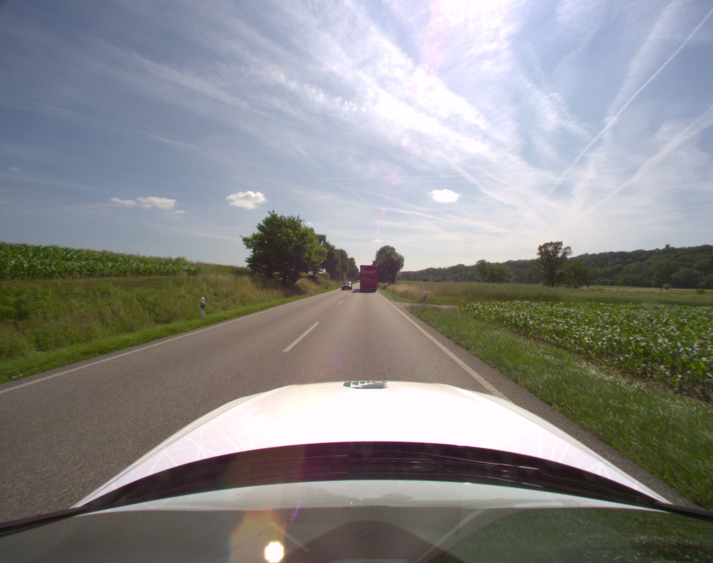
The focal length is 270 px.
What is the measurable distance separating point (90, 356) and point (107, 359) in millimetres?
544

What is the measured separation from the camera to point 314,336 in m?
7.38

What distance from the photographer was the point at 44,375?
4.59 meters

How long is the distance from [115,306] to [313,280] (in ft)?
150

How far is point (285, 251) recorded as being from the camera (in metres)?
28.1

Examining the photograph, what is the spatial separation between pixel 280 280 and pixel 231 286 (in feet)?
58.7

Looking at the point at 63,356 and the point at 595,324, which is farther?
the point at 595,324

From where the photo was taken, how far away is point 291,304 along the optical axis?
719 inches

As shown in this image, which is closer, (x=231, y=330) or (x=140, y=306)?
(x=231, y=330)

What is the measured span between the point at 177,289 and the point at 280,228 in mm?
15551

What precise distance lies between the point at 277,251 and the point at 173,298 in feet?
66.8

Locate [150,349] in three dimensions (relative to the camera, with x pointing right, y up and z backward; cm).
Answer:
(-494, -161, -624)

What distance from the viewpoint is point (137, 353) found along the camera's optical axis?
5.94 metres

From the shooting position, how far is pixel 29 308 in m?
7.47

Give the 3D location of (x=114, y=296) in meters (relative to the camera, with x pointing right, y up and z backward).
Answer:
(-9.76, -0.63, -10.54)

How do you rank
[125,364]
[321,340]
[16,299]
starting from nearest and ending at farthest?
[125,364]
[321,340]
[16,299]

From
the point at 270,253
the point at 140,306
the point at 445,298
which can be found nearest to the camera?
the point at 140,306

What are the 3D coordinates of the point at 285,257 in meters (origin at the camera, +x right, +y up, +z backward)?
(-7.91, 2.31, -27.77)

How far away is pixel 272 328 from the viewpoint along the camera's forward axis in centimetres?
892

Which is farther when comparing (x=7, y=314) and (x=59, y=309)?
(x=59, y=309)

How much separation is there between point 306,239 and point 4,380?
2553 cm

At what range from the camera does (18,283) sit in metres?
9.23

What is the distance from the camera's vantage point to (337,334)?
7.76 metres
